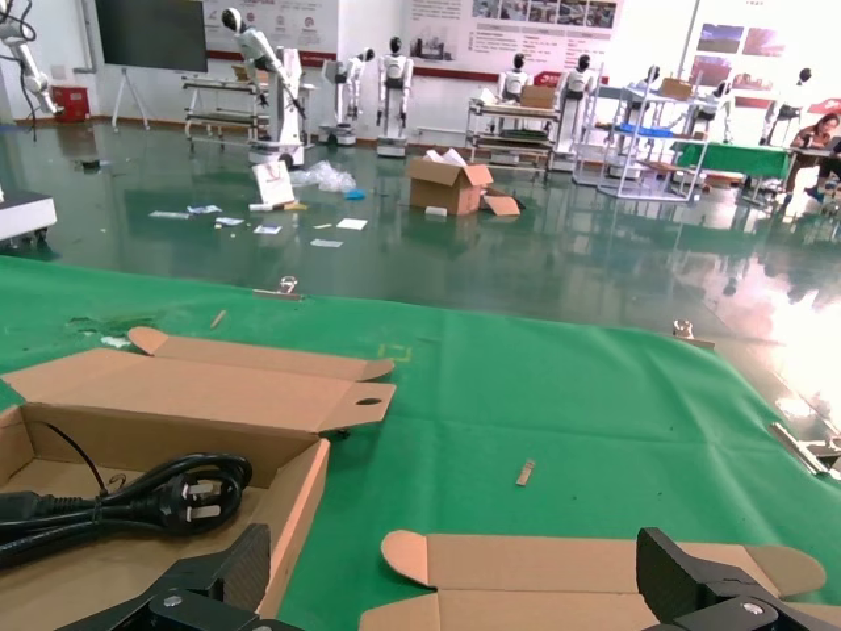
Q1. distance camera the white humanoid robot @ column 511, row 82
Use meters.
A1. 5.441 meters.

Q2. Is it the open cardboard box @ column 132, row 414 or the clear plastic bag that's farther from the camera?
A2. The clear plastic bag.

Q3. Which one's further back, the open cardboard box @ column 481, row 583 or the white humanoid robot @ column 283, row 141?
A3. The white humanoid robot.

